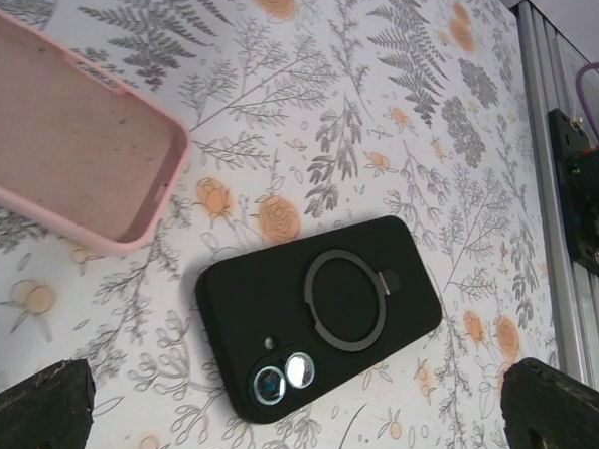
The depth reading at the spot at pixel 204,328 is 7.7 inches.
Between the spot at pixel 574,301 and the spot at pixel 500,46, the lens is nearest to the spot at pixel 574,301.
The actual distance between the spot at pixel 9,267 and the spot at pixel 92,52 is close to 4.5 inches.
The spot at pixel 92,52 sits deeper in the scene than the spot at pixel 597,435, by 5.7 inches.
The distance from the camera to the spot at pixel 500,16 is 21.9 inches.
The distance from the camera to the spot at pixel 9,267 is 6.3 inches.
